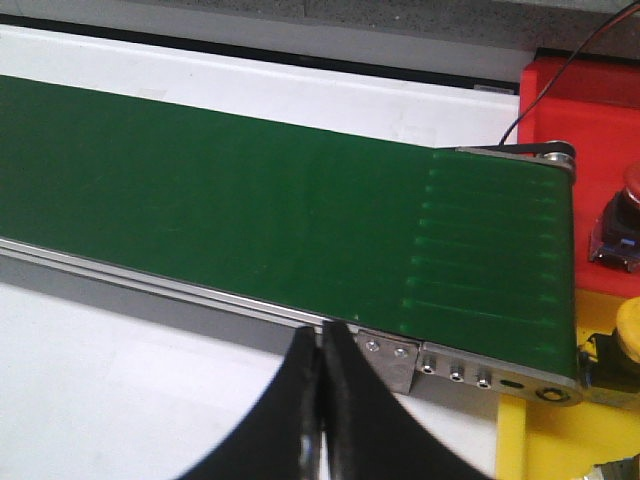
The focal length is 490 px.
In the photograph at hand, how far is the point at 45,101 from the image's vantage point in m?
0.399

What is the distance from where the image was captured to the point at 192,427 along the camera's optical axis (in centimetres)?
30.8

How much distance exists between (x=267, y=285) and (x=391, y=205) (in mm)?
97

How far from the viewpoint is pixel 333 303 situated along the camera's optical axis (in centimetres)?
27.6

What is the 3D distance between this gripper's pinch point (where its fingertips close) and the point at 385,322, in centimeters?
15.6

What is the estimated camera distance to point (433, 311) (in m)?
0.270

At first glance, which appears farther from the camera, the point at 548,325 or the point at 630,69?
the point at 630,69

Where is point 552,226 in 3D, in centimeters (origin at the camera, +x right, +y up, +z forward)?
(14.4, 0.1, 30.4)

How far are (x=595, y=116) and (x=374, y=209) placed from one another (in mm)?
276

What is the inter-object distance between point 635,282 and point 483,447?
6.43 inches

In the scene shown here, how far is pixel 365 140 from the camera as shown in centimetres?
35.6

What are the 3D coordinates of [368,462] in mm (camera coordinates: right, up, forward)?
(7, -30, 64)

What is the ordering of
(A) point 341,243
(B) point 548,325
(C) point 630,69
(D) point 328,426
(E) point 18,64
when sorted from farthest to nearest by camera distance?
(E) point 18,64 → (C) point 630,69 → (A) point 341,243 → (B) point 548,325 → (D) point 328,426

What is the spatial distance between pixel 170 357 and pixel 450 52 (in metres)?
0.371

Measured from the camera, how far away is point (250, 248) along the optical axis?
0.301 m

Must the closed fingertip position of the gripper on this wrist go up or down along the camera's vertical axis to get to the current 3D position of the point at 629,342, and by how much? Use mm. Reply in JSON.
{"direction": "down", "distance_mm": 25}

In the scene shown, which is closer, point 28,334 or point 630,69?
point 28,334

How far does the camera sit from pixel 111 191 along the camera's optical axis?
0.335 m

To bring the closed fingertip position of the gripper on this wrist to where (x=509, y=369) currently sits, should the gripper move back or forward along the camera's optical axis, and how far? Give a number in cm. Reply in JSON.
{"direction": "forward", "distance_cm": 13.2}

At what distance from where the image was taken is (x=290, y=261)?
29.5 cm

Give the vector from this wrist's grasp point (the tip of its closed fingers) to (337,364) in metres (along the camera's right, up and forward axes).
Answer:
(0.001, 0.006, -0.023)

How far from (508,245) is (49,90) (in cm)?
37.3

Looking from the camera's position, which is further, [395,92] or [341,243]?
[395,92]

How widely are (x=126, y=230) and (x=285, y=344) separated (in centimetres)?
12.8

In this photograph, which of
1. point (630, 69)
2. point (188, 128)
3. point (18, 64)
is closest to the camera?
point (188, 128)

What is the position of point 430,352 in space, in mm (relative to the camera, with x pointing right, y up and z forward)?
(59, -64, 256)

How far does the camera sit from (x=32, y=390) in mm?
326
